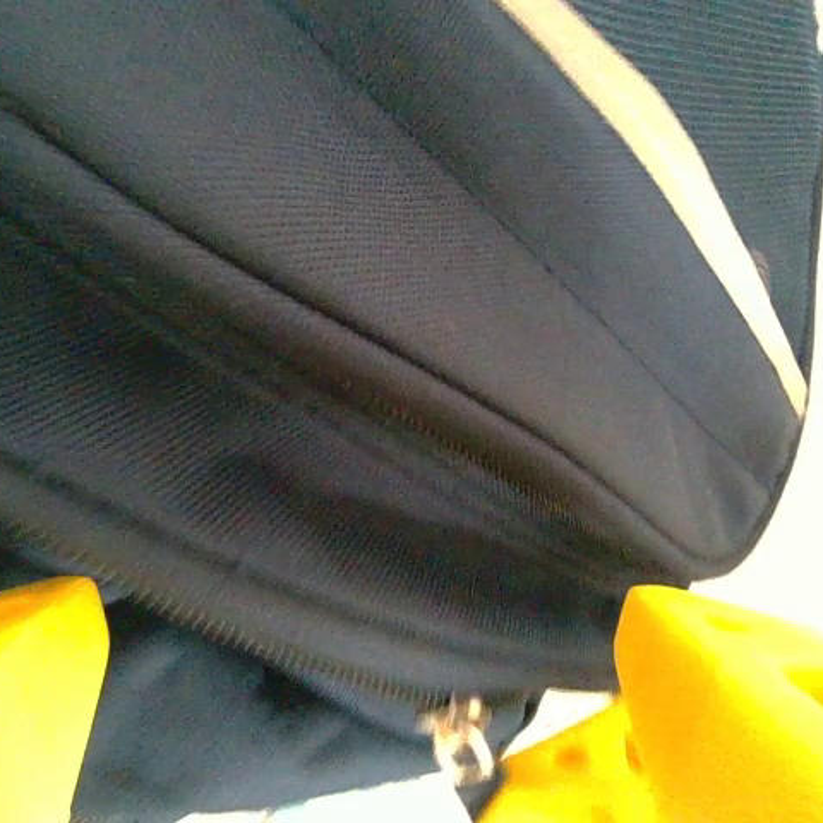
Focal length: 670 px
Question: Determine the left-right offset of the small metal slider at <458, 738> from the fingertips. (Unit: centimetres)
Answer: Right: 1.6 cm.

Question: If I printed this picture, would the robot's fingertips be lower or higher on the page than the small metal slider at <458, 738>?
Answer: Higher.

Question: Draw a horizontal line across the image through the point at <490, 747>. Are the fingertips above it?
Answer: Yes.

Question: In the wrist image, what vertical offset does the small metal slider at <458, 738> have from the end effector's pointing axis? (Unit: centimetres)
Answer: Down: 3.0 cm.

